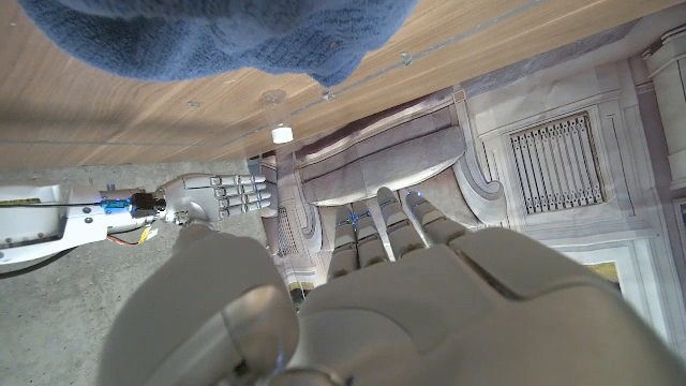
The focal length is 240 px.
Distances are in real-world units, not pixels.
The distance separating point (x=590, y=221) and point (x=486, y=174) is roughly 0.22 m.
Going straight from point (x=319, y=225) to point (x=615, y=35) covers 0.85 m.
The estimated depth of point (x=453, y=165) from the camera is 0.64 m.
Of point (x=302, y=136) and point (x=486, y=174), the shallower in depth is point (x=486, y=174).
